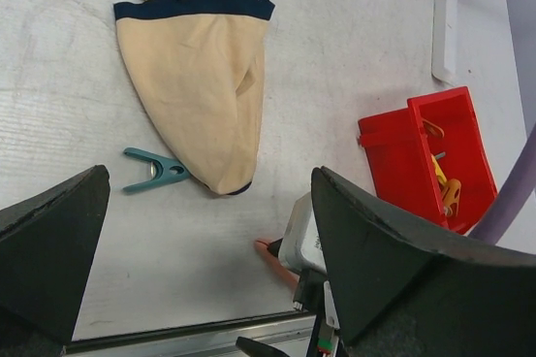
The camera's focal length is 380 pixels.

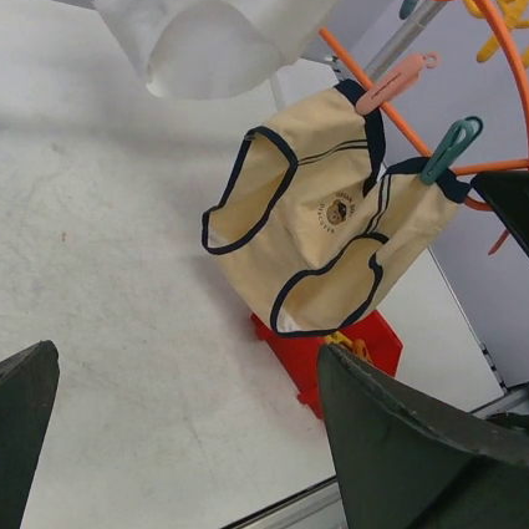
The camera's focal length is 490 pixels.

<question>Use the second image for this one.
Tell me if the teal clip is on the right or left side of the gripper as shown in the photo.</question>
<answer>right</answer>
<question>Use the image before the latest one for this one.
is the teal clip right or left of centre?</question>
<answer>left</answer>
